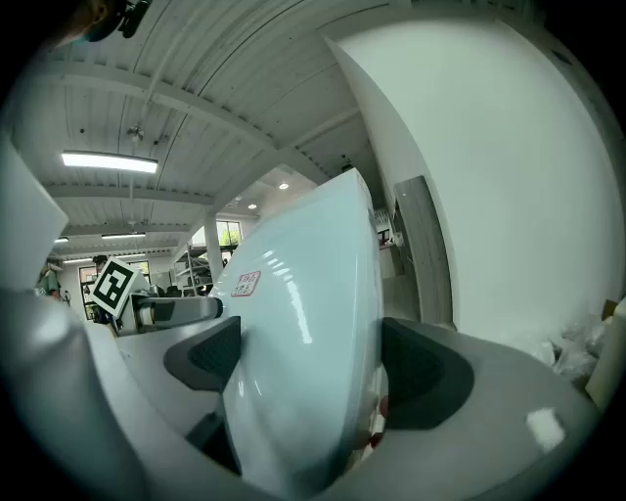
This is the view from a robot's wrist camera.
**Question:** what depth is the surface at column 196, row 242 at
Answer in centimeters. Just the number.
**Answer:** 441.3

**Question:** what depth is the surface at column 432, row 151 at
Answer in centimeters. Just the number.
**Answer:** 37.7

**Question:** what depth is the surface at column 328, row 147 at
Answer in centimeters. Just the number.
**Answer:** 229.8

